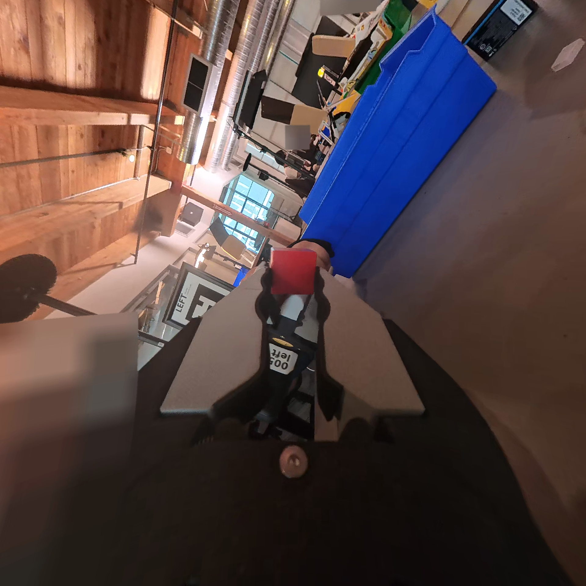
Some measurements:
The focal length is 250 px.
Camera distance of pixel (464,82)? approximately 249 mm
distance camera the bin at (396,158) approximately 288 mm
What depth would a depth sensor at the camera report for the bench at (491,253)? approximately 179 mm
